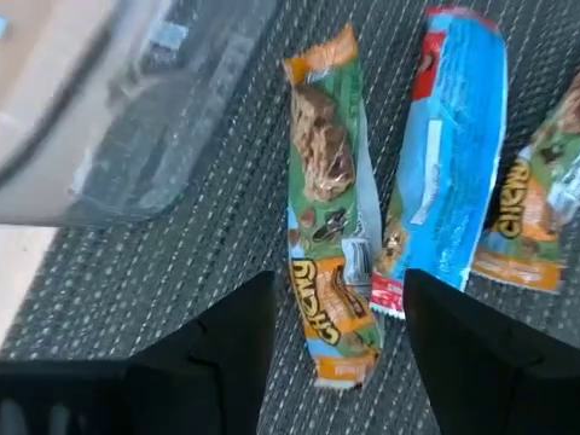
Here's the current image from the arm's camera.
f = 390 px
Query: Say how far the spot at pixel column 239, row 168 is from the blue-and-white bar at column 450, row 158.
Result: 8.6 cm
Query: how far away is the orange-and-green chewy bar at column 329, row 272 from the camera in this shot
Result: 14.4 cm
Query: Where along the depth axis is the spot at pixel column 239, row 168, counting from the camera?
Result: 16.9 cm
Query: Please tell me the depth of the spot at pixel column 3, row 187 as seen from the camera.
Result: 16.7 cm
